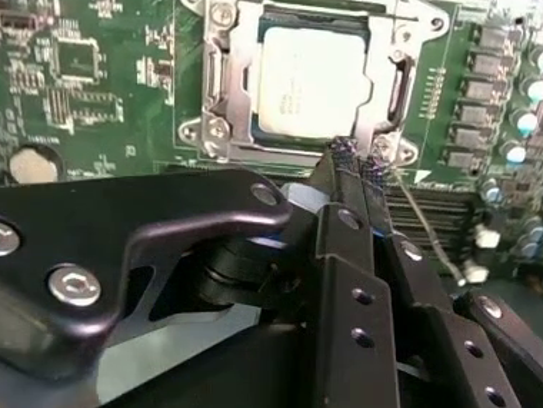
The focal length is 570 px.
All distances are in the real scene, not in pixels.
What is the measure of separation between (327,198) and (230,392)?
74 mm

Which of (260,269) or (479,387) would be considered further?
(260,269)

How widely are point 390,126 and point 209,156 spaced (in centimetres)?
7.9

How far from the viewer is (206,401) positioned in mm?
69

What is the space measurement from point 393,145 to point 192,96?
8.6cm

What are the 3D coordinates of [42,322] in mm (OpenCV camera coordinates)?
(-27, 14, 67)

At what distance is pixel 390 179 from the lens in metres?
0.251

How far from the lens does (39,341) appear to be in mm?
67

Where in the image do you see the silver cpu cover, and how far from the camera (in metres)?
(223, 80), 0.226 metres

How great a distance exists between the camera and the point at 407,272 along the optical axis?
11.3 cm

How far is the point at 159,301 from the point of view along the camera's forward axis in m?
0.102

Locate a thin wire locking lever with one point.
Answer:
(426, 229)

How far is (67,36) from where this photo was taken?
0.226m

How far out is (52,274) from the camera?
0.072 m

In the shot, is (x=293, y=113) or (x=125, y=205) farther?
(x=293, y=113)

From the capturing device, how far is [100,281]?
7.5 centimetres

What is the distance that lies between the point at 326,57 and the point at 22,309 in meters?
0.172

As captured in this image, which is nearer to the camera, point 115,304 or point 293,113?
point 115,304

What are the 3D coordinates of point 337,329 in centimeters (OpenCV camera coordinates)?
(1.0, 1.8, 8.0)
